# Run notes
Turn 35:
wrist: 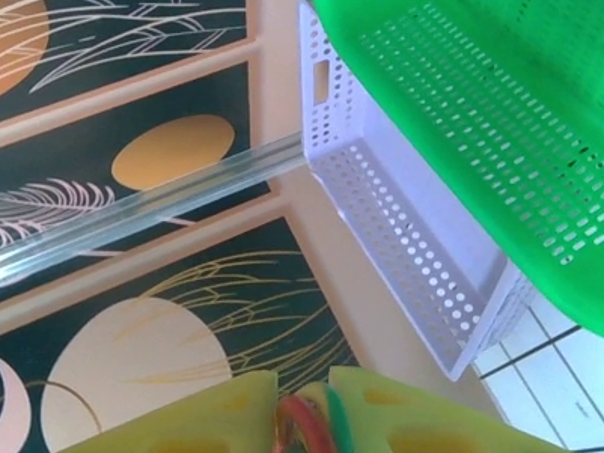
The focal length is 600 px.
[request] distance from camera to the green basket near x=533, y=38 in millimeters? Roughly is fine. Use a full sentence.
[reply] Relative to the camera, the green basket near x=533, y=38 sits at a depth of 407 mm.
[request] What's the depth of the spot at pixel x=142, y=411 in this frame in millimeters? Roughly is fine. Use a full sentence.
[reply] The camera's distance to the spot at pixel x=142, y=411 comes out to 800 mm.
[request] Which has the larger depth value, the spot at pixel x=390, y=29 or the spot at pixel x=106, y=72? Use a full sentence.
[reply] As for the spot at pixel x=390, y=29 and the spot at pixel x=106, y=72, the farther away is the spot at pixel x=106, y=72.
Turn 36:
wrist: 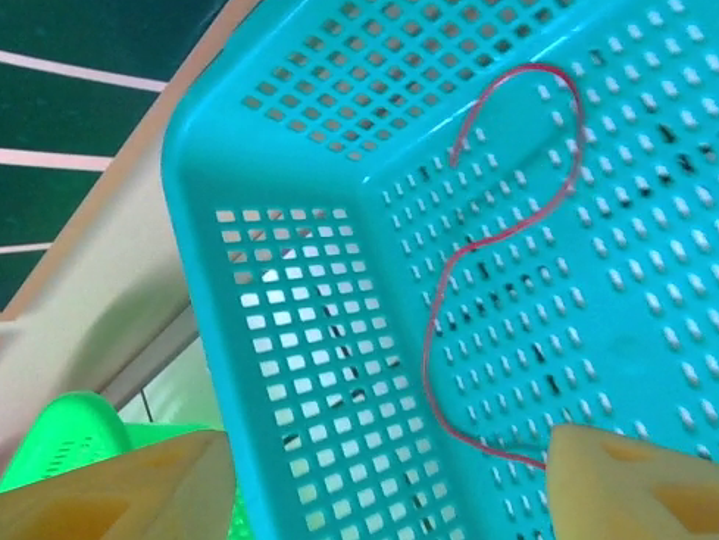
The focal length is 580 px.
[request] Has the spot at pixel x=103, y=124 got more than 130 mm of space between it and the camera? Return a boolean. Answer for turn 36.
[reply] true
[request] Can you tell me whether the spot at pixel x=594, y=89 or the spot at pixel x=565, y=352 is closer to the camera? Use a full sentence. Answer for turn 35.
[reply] Looking at the spot at pixel x=594, y=89 and the spot at pixel x=565, y=352, the camera sits closer to the spot at pixel x=594, y=89.
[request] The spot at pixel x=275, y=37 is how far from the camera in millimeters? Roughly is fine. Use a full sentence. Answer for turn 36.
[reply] The distance between the lens and the spot at pixel x=275, y=37 is 230 mm.
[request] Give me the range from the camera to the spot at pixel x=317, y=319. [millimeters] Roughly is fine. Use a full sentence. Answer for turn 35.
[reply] The camera sees the spot at pixel x=317, y=319 at a depth of 859 mm.
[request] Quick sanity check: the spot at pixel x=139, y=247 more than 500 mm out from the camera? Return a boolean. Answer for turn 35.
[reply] true
